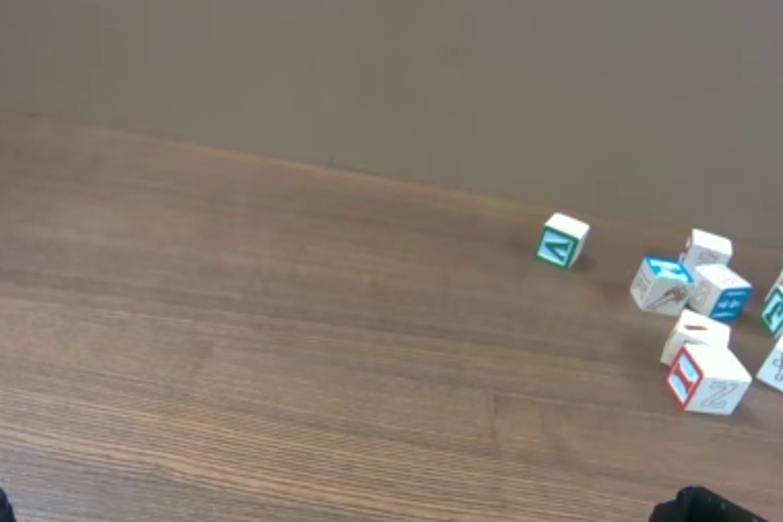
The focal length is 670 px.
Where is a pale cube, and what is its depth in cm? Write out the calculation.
Position in the image: (709, 378)
Opposite edges: (706, 410), (713, 347)
Size in the image = √((713 - 706)² + (410 - 347)²) = 63 px
Physical size ≈ 3.8 cm
Depth = focal length · physical size / size in the image = 670 · 3.8 / 63 = 40.4 cm
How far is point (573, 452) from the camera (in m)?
0.358
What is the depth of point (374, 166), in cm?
61.8
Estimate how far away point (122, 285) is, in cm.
42.0
